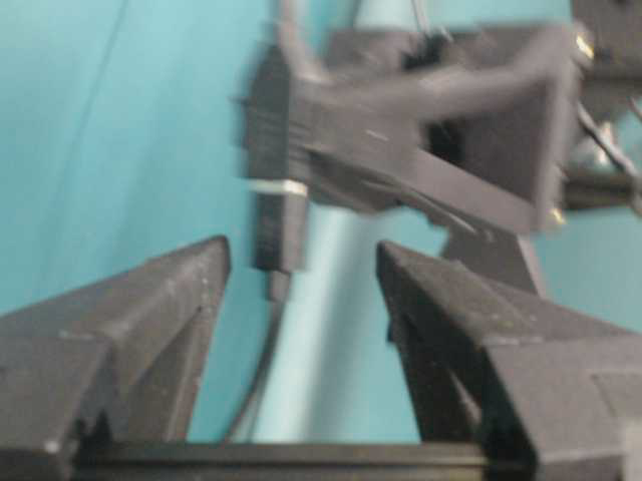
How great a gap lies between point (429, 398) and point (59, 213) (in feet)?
0.933

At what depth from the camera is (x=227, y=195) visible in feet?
1.520

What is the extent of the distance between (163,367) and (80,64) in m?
0.273

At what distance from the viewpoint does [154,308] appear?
0.084 m

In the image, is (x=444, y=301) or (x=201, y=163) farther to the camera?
(x=201, y=163)

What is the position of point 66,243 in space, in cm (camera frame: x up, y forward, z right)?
(0.3, 33.1, -12.7)

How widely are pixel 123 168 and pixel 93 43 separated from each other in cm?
6.9

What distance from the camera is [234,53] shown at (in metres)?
0.435

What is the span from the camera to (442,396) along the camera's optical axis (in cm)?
7.8

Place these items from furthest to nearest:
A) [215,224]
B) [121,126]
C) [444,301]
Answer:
[215,224] > [121,126] > [444,301]

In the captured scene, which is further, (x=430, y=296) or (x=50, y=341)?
(x=430, y=296)

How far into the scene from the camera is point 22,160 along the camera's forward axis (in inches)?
11.63

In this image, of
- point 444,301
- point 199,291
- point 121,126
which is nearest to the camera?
point 444,301

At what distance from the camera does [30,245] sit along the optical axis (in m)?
0.309

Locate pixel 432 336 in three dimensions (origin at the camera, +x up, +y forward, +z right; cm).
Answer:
(-1.2, 9.1, 1.6)

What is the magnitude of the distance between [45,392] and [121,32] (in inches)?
12.26

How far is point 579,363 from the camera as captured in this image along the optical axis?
66 mm

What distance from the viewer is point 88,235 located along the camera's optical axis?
1.130 feet

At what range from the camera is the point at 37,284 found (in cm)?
31.8

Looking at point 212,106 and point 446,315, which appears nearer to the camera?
point 446,315

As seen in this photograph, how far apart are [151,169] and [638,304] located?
564 mm

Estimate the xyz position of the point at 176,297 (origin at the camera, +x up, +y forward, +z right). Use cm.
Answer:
(-0.7, 9.4, -2.0)

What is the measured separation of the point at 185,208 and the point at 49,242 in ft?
0.370
